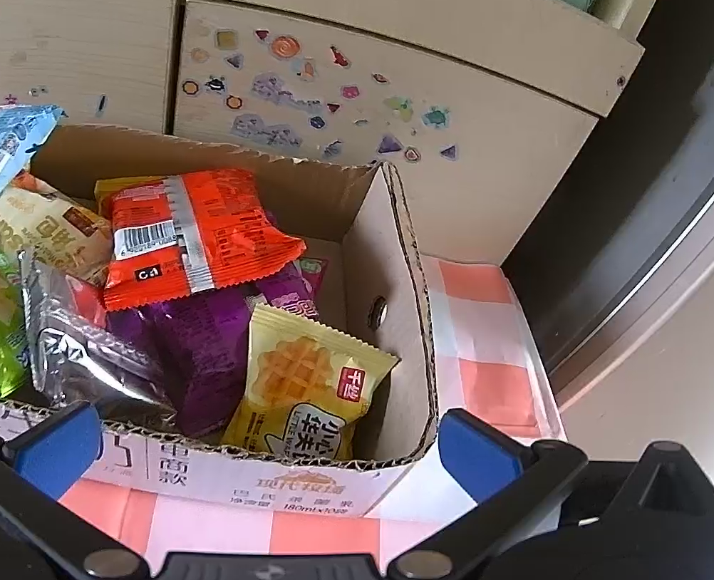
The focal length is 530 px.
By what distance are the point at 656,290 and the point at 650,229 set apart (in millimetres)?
54

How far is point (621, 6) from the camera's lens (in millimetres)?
269

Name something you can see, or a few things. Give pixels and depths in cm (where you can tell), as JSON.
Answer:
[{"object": "open cardboard box", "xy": [412, 299], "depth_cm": 25.0}, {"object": "yellow waffle packet", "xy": [305, 392], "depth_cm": 22.9}, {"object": "dark appliance door", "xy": [711, 85]}, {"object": "orange packet", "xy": [192, 235], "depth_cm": 23.7}]

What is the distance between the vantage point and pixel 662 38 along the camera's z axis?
13.16 inches

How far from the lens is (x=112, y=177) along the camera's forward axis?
0.31m

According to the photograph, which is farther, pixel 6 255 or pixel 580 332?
pixel 580 332

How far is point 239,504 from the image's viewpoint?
0.23 m

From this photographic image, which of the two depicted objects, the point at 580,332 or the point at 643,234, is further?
the point at 580,332

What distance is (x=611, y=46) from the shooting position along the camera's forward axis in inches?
10.72

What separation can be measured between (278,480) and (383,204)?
17.4 cm

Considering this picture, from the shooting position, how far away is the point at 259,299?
0.25 m

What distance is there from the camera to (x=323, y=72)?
28.9 cm

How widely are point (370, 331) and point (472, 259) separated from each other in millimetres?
156

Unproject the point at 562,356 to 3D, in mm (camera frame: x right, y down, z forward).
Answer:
(183, 58, 442)

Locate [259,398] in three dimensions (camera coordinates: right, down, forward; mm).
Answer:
(-41, 47, 222)

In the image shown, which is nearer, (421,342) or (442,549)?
(442,549)

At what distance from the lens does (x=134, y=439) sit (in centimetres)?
17.4

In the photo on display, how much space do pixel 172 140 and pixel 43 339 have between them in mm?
175
